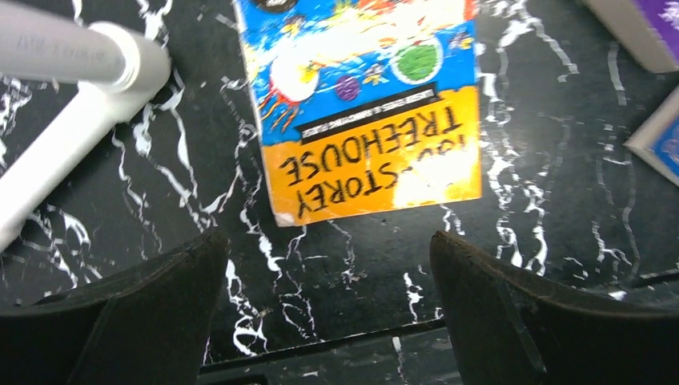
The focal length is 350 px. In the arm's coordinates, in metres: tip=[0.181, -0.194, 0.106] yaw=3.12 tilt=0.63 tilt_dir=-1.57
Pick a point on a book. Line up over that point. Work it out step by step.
Book: at (361, 64)
Going straight down, the gripper lands at: (330, 197)
Error right in the image: about 0.017 m
Error up in the image: about 0.078 m
Image right, in the arm's axes = (cos(yaw), sin(yaw)) = (cos(3.12), sin(3.12)) = (-1.000, 0.022)
Image up, in the arm's axes = (-sin(yaw), cos(yaw)) = (-0.022, -1.000)
Move = error right * image right + error up * image up = 0.017 * (-1.000, 0.022) + 0.078 * (-0.022, -1.000) = (-0.019, -0.078) m
Target = tip + move = (0.181, -0.194) + (-0.019, -0.078) = (0.162, -0.272) m
Distance to move = sqrt((-0.019)^2 + (-0.078)^2) = 0.080 m
Already lined up (within 0.02 m)? 0.080 >= 0.02, so no
